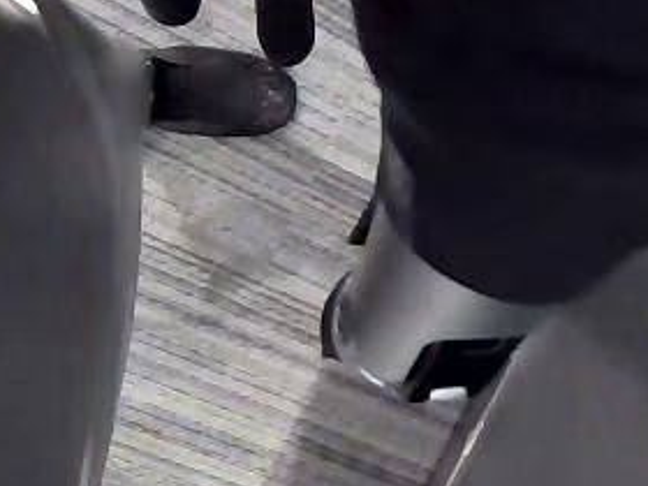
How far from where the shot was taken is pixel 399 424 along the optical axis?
68.1 cm

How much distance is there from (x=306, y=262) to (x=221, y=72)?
0.602 feet

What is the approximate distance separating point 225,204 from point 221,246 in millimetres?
36

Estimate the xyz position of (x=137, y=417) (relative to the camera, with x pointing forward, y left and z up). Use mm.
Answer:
(625, 156, -145)

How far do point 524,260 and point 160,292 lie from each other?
0.531m

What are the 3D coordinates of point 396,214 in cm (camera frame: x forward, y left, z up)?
(9.7, -1.0, 0.4)

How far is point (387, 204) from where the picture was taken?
0.100m

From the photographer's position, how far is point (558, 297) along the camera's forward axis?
0.331 ft

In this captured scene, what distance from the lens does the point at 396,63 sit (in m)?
0.077

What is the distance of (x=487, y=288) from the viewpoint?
0.328 ft

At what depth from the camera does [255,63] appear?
0.533 metres

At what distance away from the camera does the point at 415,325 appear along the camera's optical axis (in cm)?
11.3

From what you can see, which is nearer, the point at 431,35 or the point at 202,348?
the point at 431,35

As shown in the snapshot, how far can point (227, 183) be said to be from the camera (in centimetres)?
58.0

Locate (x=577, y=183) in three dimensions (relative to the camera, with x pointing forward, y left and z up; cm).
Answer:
(7.6, -2.8, 0.6)

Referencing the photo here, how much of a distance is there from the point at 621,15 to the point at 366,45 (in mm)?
31

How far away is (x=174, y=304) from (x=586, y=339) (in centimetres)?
35.6

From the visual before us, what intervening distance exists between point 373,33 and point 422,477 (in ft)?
2.216

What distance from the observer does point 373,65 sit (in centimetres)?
8.3
